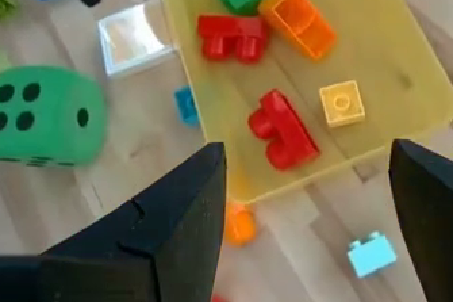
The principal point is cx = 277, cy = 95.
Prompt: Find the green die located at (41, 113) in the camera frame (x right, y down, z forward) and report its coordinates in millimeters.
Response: (-191, 18, 362)

